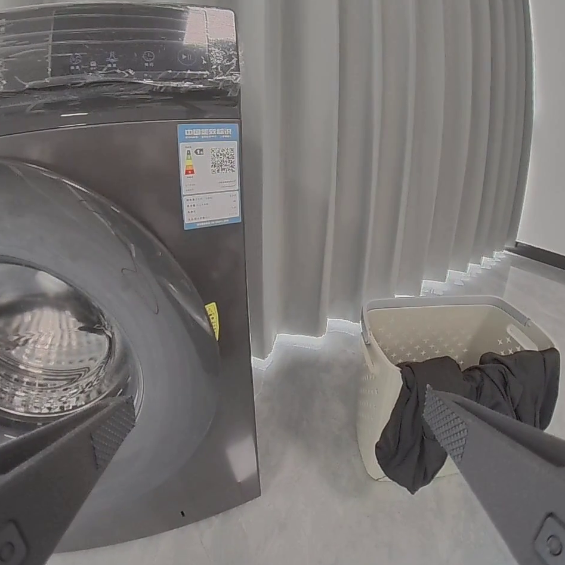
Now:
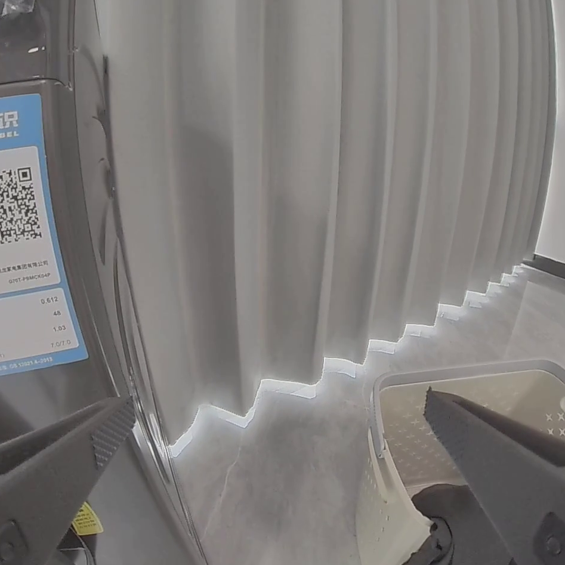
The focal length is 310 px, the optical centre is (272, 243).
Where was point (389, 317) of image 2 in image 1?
[380, 286]
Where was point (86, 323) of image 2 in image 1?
[242, 206]
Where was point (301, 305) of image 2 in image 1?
[309, 269]
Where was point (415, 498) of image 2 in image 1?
[394, 363]
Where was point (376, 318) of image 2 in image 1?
[369, 287]
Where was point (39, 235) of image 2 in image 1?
[234, 171]
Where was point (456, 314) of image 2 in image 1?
[440, 288]
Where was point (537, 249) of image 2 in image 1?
[518, 237]
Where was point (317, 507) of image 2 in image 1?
[326, 421]
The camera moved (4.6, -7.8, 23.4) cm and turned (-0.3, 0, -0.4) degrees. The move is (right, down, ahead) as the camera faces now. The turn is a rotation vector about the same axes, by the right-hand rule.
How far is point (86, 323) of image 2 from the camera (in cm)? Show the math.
Same point in image 1: (242, 206)
Lens distortion: too large to triangulate
Estimated depth ≈ 11.8 cm
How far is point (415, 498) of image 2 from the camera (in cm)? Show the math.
Same point in image 1: (394, 363)
Lens distortion: too large to triangulate
Estimated depth ≈ 28.0 cm
